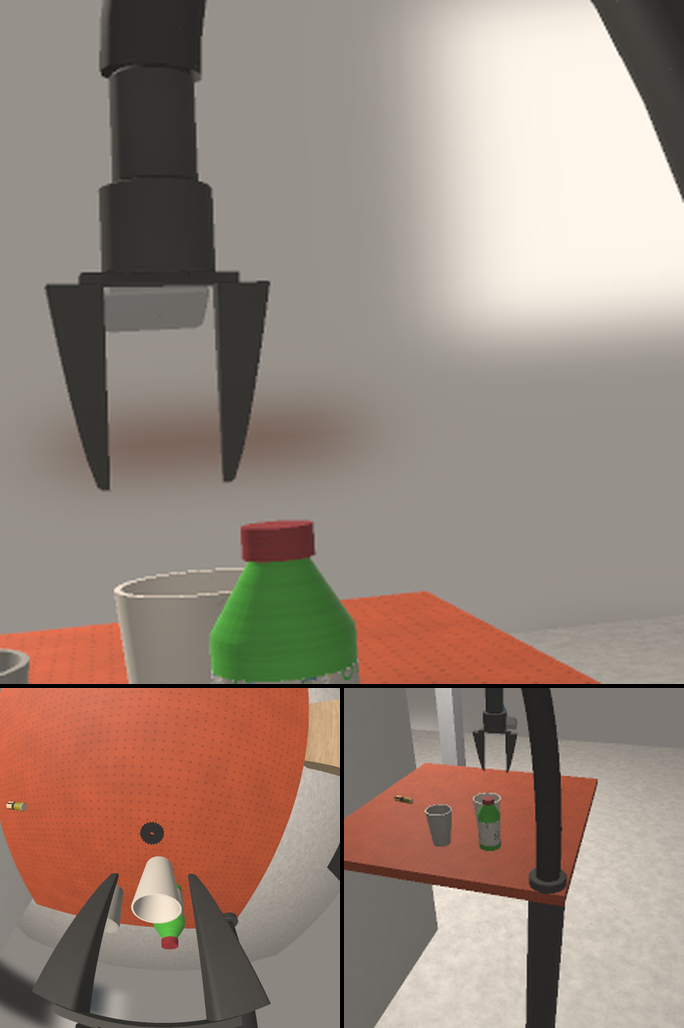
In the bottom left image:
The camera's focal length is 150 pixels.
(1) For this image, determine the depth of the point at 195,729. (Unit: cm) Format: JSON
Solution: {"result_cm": 17.3}
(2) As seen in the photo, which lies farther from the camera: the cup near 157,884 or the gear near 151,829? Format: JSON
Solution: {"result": "gear"}
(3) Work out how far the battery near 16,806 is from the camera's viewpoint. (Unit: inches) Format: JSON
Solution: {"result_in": 7.9}
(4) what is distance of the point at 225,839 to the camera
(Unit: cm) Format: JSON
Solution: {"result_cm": 28.0}
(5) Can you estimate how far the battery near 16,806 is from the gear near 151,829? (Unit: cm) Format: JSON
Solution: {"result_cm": 31.0}
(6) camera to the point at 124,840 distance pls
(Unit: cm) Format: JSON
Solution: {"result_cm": 27.8}
